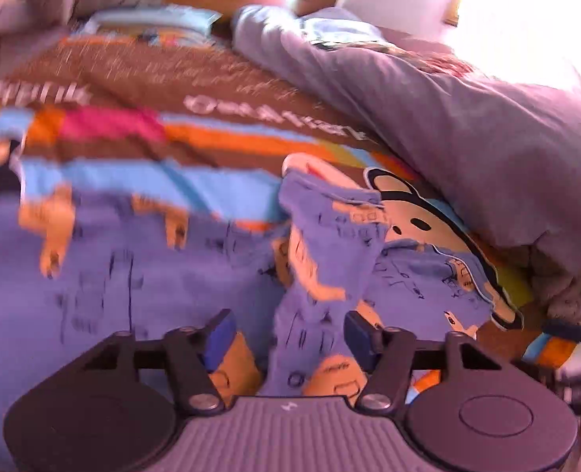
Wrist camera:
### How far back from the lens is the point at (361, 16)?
The camera is 1.43 m from the point at (361, 16).

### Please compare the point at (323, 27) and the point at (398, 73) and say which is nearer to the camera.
the point at (398, 73)

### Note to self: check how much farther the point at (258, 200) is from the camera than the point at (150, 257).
It's 0.12 m farther away.

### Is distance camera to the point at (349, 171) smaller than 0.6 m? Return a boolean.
True

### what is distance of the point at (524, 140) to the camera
That's 0.32 m.

